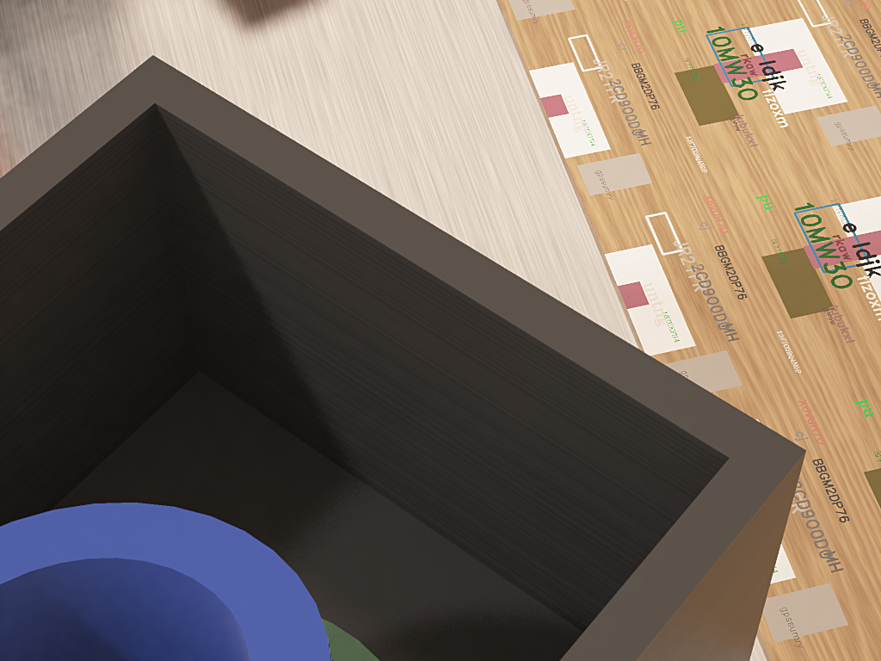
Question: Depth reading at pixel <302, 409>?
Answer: Approx. 56.3 cm.

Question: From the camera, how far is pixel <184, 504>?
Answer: Approx. 56.4 cm.

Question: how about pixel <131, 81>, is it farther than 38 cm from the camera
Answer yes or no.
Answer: Yes.

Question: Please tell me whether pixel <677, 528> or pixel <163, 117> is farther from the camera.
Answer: Pixel <163, 117>.

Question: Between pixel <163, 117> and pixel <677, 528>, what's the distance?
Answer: Approx. 17.5 cm.

